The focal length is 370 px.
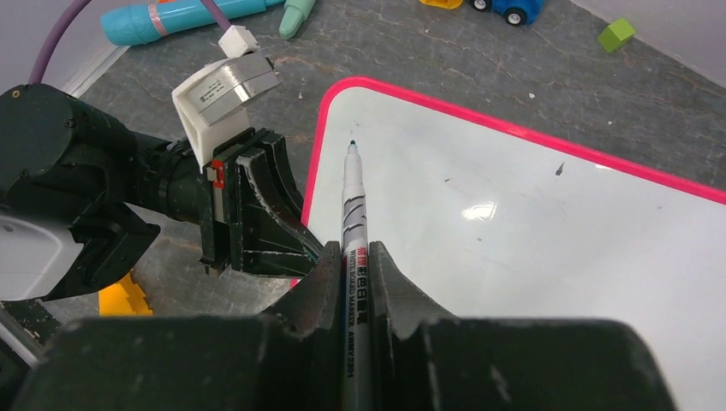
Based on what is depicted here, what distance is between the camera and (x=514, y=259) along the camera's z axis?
0.776 ft

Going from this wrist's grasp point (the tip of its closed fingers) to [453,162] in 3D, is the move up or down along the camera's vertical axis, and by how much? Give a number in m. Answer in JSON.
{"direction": "up", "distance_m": 0.043}

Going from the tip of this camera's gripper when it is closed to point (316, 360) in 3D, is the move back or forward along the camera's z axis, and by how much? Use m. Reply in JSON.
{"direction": "back", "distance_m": 0.091}

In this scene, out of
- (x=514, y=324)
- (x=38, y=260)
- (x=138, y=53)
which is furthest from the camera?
(x=138, y=53)

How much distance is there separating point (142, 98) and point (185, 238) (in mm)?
196

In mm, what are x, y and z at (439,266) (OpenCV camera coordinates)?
(54, 41, 256)

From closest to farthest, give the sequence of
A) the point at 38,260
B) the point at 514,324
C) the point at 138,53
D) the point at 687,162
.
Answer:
1. the point at 514,324
2. the point at 38,260
3. the point at 687,162
4. the point at 138,53

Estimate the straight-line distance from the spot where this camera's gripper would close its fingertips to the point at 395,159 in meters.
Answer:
0.09

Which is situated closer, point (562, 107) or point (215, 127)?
point (215, 127)

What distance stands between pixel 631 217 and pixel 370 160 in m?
0.15

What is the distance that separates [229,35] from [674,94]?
0.52 metres

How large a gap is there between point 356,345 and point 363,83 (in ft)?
0.51

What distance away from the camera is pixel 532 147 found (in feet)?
0.66

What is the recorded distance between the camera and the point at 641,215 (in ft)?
0.66

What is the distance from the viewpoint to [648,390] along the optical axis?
0.03m

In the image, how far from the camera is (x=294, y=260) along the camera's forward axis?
0.27m

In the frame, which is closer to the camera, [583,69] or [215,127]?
[215,127]

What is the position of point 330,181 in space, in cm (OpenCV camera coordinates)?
(-2.1, -1.7, 24.9)

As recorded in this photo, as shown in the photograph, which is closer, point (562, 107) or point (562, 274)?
point (562, 274)

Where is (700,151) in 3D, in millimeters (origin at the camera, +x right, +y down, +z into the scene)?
(402, -65, 434)

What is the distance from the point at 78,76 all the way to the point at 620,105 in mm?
694

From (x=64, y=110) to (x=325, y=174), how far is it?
0.15 meters

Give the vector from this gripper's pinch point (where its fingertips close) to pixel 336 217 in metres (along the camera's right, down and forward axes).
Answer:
(-0.016, -0.010, 0.112)

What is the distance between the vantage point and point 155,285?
41.6 centimetres

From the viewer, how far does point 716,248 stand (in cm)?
19.9

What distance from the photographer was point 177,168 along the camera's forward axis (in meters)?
0.26

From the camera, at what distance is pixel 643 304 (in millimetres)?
228
